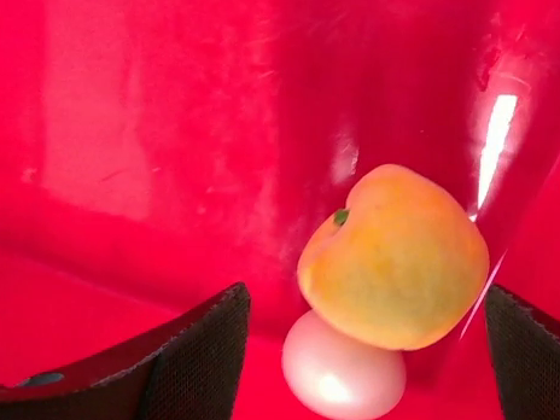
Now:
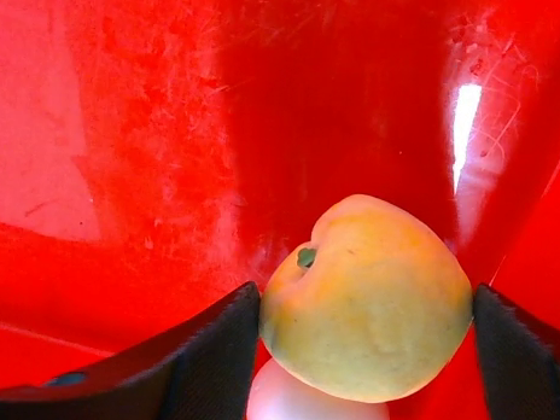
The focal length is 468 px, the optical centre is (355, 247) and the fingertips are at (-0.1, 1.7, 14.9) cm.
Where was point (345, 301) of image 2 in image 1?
[372, 250]
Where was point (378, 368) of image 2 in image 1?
[400, 310]
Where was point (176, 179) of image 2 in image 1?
[227, 152]
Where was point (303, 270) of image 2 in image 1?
[338, 227]
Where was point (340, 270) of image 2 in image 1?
[369, 223]
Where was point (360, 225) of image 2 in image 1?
[387, 185]
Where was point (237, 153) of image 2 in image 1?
[280, 130]
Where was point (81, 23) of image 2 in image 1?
[155, 18]
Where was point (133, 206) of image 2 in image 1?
[189, 176]
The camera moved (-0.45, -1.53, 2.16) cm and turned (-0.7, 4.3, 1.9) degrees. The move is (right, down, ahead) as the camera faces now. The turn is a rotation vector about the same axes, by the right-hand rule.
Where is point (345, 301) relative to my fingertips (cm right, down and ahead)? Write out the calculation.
In image 1: (372, 250)
Lens distortion: small
With the camera's turn undone = (372, 250) rotated by (0.7, -4.3, -1.9) degrees = (337, 244)
Parallax in y = 244 − 301 = -57 px
Pixels from centre = 244 − 247 = -3 px
Depth = (focal length × move down − pixels from centre × move ahead) ÷ parallax = (468 × (-1.53) − (-3) × 2.16) ÷ (-57) = (-716.04 − (-6.48)) ÷ (-57) = -709.56 ÷ (-57) = 12.4 cm
Right of the camera = (x − centre x) × depth ÷ focal length = (345 − 355) × 12.4 ÷ 468 = -0.3 cm
Down from the camera = (y − centre y) × depth ÷ focal length = (301 − 247) × 12.4 ÷ 468 = 1.4 cm
Offset = (right, down, depth) − fingertips = (-0.3, 1.4, 12.4) − (-0.1, 1.7, 14.9) = (-0.2, -0.3, -2.5) cm
Between the fingers? no
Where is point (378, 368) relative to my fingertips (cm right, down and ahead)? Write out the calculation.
In image 1: (400, 310)
Lens distortion: small
With the camera's turn undone = (400, 310) rotated by (0.7, -4.3, -1.9) degrees = (367, 303)
Parallax in y = 303 − 368 = -65 px
Pixels from centre = 303 − 247 = 56 px
Depth = (focal length × move down − pixels from centre × move ahead) ÷ parallax = (468 × (-1.53) − 56 × 2.16) ÷ (-65) = (-716.04 − 120.96) ÷ (-65) = -837 ÷ (-65) = 12.9 cm
Right of the camera = (x − centre x) × depth ÷ focal length = (378 − 355) × 12.9 ÷ 468 = 0.6 cm
Down from the camera = (y − centre y) × depth ÷ focal length = (368 − 247) × 12.9 ÷ 468 = 3.3 cm
Offset = (right, down, depth) − fingertips = (0.6, 3.3, 12.9) − (-0.1, 1.7, 14.9) = (0.7, 1.6, -2.0) cm
Between the fingers? maybe
